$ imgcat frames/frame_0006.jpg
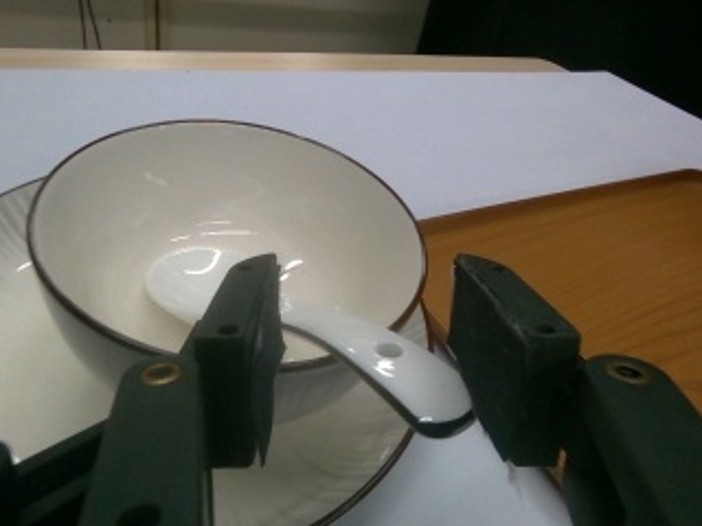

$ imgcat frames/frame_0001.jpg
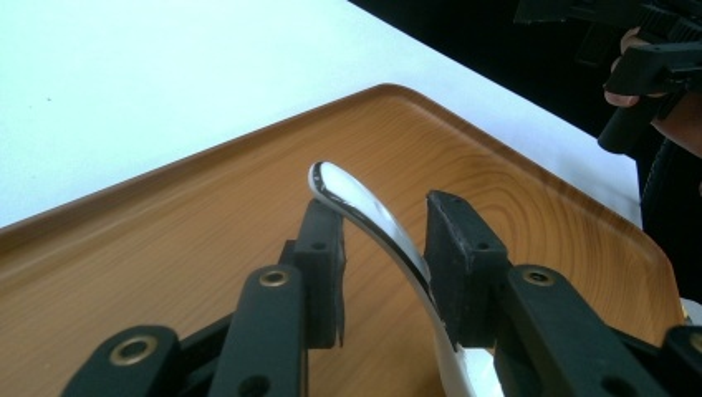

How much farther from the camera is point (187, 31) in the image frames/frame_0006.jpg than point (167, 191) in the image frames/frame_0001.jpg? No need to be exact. 1213 millimeters
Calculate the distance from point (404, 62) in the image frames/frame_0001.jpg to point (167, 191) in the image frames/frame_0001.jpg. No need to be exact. approx. 342 millimeters
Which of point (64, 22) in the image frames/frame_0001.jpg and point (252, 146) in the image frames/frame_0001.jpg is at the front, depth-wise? point (252, 146) in the image frames/frame_0001.jpg
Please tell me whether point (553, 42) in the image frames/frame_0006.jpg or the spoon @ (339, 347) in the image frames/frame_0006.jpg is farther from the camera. point (553, 42) in the image frames/frame_0006.jpg
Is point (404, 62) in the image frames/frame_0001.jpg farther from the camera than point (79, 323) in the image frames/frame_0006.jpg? yes
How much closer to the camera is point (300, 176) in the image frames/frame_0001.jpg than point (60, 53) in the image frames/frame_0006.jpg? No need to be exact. 183 millimeters
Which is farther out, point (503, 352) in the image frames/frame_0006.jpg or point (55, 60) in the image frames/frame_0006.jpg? point (55, 60) in the image frames/frame_0006.jpg
